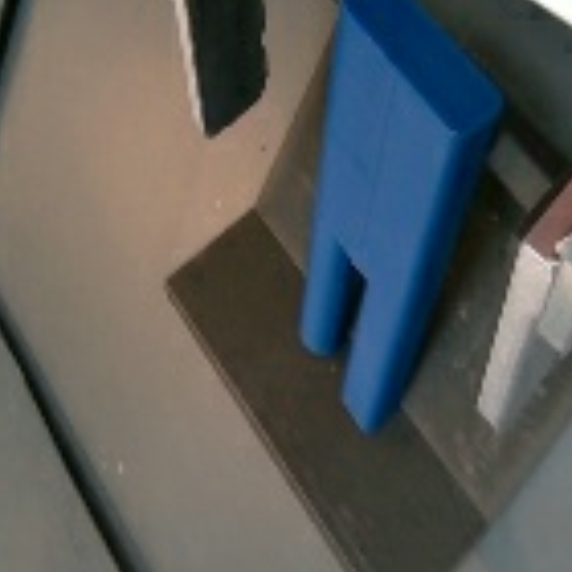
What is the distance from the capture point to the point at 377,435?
20.4 cm

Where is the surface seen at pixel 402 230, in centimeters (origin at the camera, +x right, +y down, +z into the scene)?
(2.7, -0.9, 14.6)

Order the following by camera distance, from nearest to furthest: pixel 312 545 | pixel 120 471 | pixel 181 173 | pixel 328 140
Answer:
1. pixel 328 140
2. pixel 312 545
3. pixel 181 173
4. pixel 120 471

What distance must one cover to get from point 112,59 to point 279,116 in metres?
0.097

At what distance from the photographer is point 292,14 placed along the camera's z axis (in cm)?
23.6

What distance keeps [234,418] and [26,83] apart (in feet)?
0.582

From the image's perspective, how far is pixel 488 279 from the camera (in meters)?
0.188

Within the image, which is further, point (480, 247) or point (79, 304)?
point (79, 304)

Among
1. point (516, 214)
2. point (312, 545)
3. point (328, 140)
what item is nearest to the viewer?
point (328, 140)

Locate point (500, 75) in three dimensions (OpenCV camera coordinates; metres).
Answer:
(0.065, -0.047, 0.192)

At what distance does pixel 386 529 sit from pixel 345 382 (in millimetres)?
36

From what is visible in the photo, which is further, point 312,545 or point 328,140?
point 312,545

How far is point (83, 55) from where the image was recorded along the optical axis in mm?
308

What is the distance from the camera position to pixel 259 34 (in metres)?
0.163

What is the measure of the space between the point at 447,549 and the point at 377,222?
0.084 m

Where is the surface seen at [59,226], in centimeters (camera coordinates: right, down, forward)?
(-11.2, -2.2, 32.5)

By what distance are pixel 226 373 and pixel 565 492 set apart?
11.0 cm

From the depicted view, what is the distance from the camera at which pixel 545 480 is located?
18.7 cm

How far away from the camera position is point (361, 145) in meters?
0.147

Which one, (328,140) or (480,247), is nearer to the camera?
(328,140)

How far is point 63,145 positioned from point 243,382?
0.531ft

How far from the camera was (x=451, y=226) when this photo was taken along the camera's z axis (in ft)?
0.463

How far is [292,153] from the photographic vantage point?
9.02 inches
